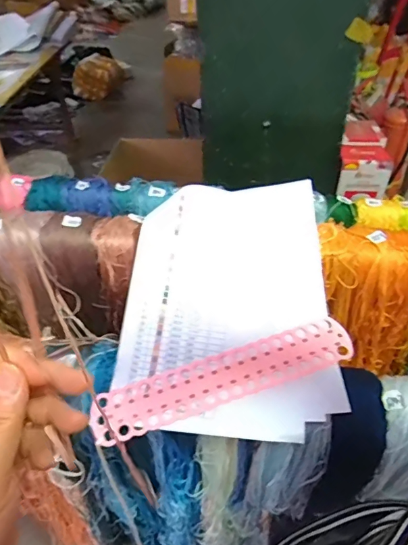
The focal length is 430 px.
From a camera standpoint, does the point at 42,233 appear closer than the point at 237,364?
No

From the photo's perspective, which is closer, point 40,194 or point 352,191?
point 40,194

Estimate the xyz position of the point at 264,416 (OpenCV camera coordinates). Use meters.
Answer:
(0.063, 0.149, 0.442)

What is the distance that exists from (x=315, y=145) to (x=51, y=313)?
3.022 ft

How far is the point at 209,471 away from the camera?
528 mm

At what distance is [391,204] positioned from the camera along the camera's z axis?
0.747 m

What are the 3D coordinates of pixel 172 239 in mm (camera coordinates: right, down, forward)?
(-39, -41, 524)

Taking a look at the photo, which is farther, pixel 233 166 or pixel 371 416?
pixel 233 166

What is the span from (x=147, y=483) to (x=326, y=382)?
295 mm

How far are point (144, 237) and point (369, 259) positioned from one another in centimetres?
28.6

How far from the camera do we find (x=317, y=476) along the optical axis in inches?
18.86

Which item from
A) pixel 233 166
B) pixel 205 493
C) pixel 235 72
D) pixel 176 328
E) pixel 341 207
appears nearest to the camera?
pixel 176 328

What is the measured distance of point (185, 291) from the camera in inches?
20.20

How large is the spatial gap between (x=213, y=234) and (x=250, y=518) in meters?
0.409

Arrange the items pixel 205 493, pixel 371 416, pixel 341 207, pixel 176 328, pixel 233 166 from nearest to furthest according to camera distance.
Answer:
pixel 371 416 < pixel 176 328 < pixel 205 493 < pixel 341 207 < pixel 233 166

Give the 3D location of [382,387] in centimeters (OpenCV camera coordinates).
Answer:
(19.6, 12.6, 46.8)

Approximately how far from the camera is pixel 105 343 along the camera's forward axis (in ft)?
1.696

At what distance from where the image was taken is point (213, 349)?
0.499 meters

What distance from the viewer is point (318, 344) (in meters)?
0.489

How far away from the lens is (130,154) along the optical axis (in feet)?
6.309

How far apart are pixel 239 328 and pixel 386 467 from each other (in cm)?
22.5

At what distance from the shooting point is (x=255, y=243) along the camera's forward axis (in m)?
0.536

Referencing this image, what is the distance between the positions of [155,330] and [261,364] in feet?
0.418
